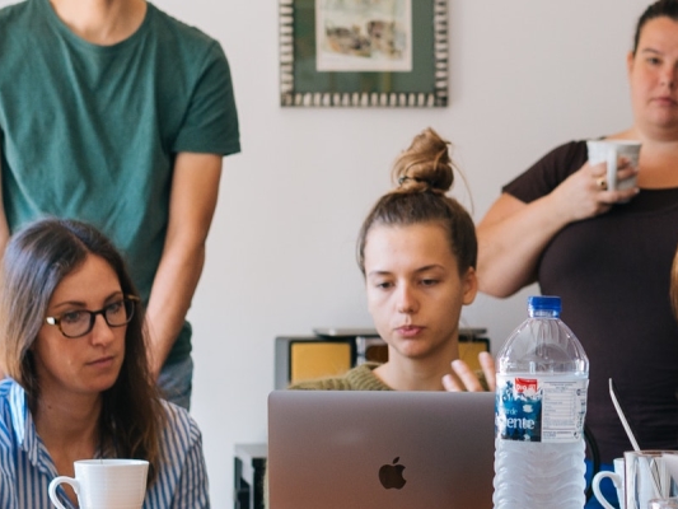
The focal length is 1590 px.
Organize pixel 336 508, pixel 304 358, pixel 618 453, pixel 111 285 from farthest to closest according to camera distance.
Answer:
pixel 304 358
pixel 618 453
pixel 111 285
pixel 336 508

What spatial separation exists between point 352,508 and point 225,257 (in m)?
1.94

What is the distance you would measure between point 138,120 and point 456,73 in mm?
1055

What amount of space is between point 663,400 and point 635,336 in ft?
0.37

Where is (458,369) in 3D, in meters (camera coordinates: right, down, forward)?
(0.17, 0.16, 2.20)

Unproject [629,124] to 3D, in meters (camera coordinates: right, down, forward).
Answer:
(0.68, -0.31, 3.67)

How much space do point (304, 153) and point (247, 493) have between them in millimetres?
823

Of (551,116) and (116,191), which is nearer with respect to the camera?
(116,191)

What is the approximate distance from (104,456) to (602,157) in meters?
0.92

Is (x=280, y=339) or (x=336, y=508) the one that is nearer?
(x=336, y=508)

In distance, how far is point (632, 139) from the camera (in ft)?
9.27

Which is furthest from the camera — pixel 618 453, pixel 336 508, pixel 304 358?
pixel 304 358

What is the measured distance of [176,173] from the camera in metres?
2.81

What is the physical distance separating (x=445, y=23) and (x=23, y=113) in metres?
1.16

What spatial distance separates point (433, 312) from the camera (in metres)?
2.41

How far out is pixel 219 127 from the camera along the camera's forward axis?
2838 mm

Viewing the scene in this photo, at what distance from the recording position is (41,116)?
275cm

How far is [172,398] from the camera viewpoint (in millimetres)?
2841

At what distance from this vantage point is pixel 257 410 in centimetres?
364

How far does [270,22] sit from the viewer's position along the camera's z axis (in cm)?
358

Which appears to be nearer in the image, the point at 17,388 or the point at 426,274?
the point at 17,388

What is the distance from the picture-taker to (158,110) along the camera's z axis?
2.78 metres

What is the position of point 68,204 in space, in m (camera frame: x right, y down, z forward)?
(-0.45, -0.08, 2.75)
